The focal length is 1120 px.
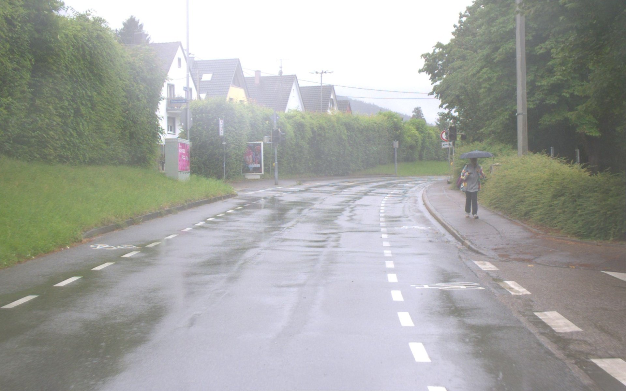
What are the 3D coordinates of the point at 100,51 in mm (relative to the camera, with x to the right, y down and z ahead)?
(-6313, -4193, 33600)

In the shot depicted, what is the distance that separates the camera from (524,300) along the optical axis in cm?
1286

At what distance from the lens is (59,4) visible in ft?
94.6

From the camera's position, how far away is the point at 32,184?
2541 centimetres

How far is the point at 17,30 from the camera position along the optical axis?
26835 millimetres

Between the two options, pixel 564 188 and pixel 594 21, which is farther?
pixel 564 188

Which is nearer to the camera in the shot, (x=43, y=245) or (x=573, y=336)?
(x=573, y=336)

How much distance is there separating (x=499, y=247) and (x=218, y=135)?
3932cm

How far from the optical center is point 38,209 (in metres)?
21.8

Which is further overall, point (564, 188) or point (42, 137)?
point (42, 137)

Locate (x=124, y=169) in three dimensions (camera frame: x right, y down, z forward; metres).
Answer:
(-6.16, -0.73, 36.89)

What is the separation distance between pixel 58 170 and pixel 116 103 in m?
7.91

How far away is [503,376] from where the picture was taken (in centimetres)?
836

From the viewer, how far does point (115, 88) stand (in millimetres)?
35575

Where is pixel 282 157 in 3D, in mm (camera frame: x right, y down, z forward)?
(-1817, -2129, 71157)

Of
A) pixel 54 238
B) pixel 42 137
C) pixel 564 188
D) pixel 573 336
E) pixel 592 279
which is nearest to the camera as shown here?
pixel 573 336

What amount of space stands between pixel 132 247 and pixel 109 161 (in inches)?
691

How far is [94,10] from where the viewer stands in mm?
34524

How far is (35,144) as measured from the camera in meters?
29.3

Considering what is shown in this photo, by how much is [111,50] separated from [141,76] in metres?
6.00

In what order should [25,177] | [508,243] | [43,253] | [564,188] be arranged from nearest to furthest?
1. [43,253]
2. [508,243]
3. [564,188]
4. [25,177]

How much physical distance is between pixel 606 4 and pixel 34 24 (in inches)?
640

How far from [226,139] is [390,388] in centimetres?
5056
